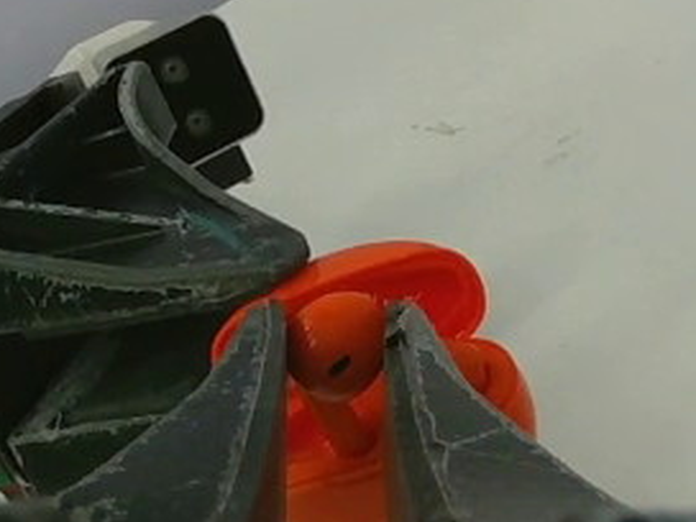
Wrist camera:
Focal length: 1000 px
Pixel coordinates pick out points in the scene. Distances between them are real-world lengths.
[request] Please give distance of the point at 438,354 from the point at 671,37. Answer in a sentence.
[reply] The distance separating the point at 438,354 and the point at 671,37 is roughly 16.3 inches.
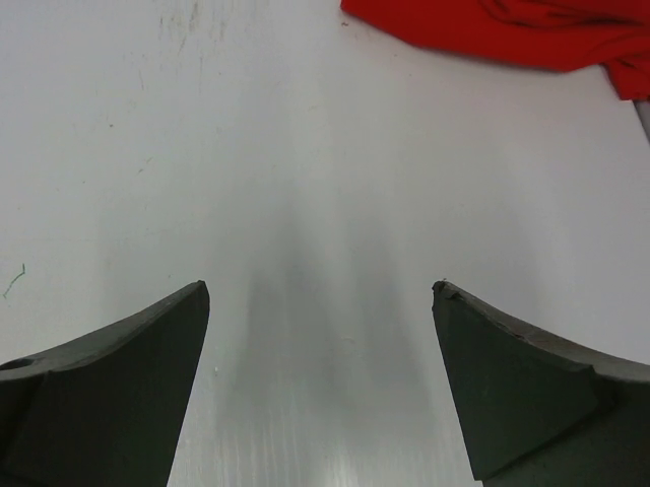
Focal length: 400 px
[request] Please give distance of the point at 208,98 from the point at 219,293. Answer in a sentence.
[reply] The distance separating the point at 208,98 and the point at 219,293 is roughly 4.4 inches.
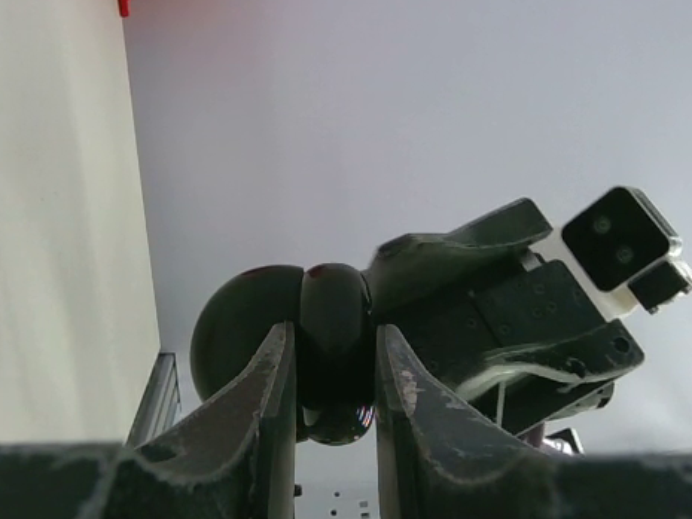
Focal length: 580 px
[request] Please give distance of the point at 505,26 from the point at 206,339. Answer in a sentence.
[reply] The distance separating the point at 505,26 and the point at 206,339 is roughly 27.4 inches.
